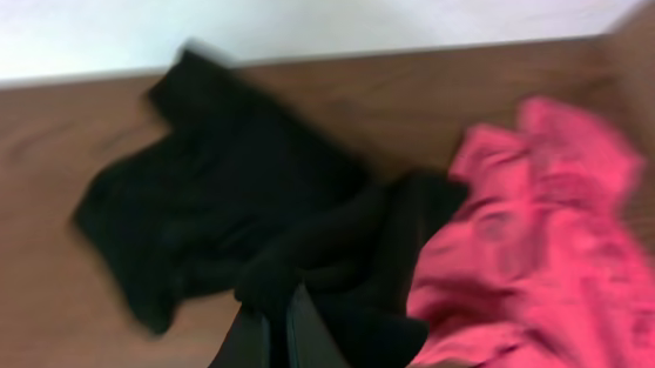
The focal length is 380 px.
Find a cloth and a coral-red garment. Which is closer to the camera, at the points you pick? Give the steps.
Cloth: at (187, 207), depth ≈ 42.4 cm
Coral-red garment: at (533, 294), depth ≈ 37.9 cm
Compare the depths: 37.9 < 42.4
Closer to the camera: coral-red garment
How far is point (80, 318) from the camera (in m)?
0.392
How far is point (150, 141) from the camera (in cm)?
46.1
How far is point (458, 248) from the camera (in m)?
0.413
